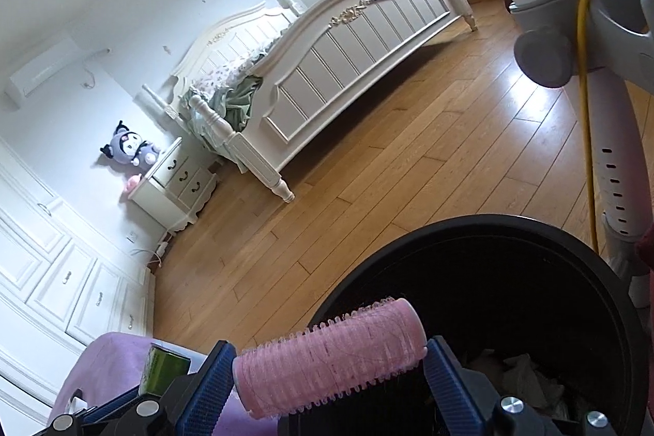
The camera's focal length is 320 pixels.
When the black bin at pixel (508, 285) is dragged toward the photo's centre, which side of it leads, left or right? left
Does a rightward nudge carry the black bin at pixel (508, 285) away from the centre or toward the centre of the image? away from the centre
